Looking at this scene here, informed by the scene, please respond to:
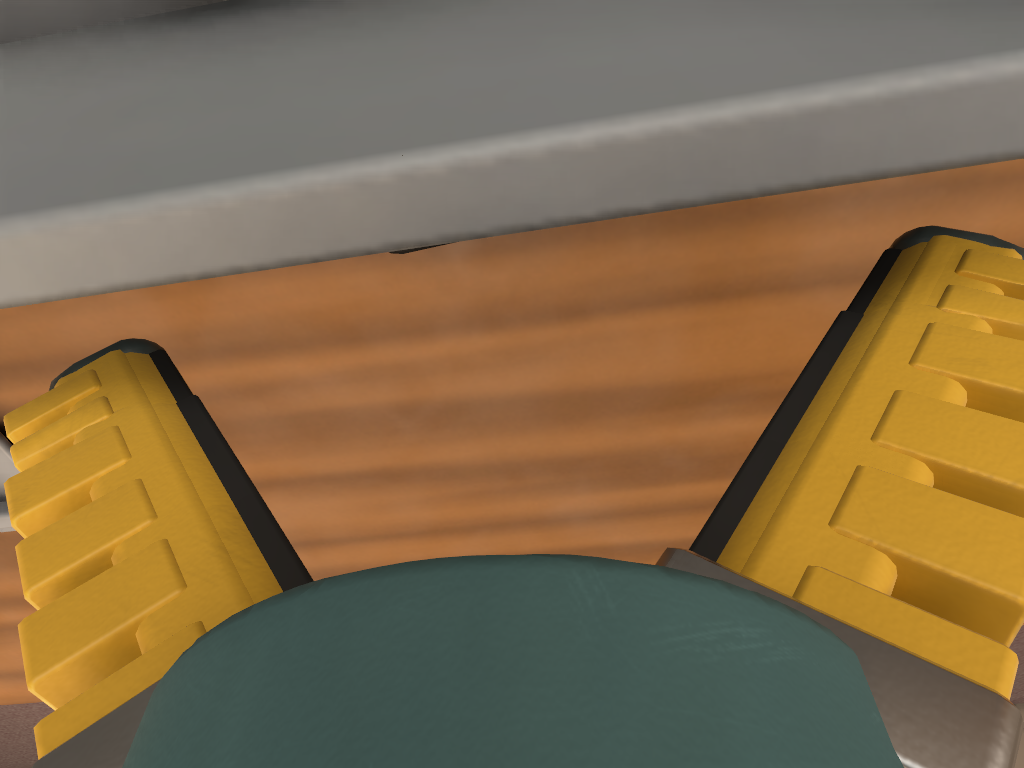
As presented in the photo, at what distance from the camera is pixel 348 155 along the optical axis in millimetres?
65

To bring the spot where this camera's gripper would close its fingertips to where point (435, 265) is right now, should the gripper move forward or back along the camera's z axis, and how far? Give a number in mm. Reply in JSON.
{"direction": "forward", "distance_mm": 78}

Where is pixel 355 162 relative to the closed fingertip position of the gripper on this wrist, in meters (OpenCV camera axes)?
(-0.015, -0.016, -0.054)

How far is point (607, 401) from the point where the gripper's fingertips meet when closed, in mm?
116

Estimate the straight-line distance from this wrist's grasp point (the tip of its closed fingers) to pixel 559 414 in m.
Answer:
0.117

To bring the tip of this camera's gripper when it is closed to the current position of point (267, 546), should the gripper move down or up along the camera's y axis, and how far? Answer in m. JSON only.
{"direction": "down", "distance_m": 0.022}

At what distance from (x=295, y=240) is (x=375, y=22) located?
0.057 m

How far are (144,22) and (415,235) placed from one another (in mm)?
118

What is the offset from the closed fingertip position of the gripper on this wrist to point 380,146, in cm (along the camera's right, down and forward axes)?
(-1.3, -1.8, -5.3)

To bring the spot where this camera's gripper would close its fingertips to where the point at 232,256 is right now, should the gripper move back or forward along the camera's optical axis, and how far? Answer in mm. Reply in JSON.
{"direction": "back", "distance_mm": 49}

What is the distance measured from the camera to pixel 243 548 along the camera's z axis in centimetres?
7.6

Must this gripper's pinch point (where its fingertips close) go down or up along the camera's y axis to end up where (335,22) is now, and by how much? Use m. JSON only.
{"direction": "up", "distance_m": 0.054}

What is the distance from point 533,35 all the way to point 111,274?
0.185 feet

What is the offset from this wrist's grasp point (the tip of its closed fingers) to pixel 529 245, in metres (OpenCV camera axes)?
(0.004, -0.034, 0.073)

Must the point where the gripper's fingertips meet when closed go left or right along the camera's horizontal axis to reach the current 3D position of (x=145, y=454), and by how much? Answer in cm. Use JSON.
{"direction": "left", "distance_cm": 4.8}

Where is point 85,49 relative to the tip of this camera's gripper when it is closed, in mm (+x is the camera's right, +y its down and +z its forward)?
(-82, -59, 12)

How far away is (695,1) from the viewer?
8.6 cm

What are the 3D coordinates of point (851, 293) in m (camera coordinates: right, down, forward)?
(0.099, -0.026, 0.201)

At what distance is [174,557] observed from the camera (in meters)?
0.075

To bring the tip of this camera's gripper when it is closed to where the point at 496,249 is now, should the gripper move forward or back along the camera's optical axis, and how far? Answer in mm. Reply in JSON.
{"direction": "forward", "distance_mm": 74}
